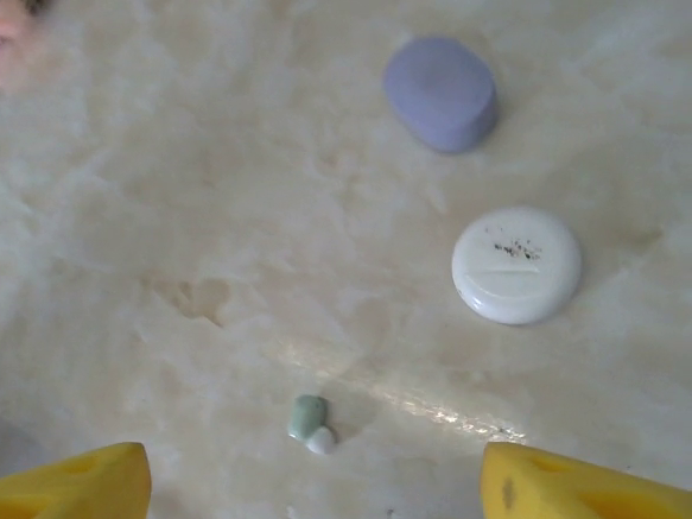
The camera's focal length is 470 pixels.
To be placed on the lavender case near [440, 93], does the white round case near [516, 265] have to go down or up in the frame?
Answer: Up
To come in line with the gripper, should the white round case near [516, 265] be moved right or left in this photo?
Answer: Left
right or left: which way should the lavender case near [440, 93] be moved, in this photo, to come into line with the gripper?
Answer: Left
